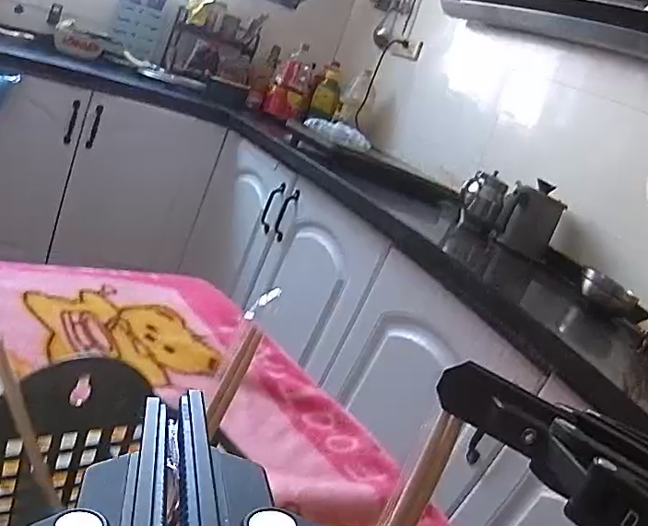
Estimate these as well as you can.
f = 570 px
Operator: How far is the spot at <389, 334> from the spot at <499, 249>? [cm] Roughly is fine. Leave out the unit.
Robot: 41
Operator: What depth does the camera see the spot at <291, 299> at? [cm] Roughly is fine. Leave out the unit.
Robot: 122
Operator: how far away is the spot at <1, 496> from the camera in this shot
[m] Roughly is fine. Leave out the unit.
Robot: 0.24
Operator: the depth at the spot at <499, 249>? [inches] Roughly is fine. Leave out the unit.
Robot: 48
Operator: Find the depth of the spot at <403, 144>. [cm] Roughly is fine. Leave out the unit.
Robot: 186
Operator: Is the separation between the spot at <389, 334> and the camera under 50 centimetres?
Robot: no
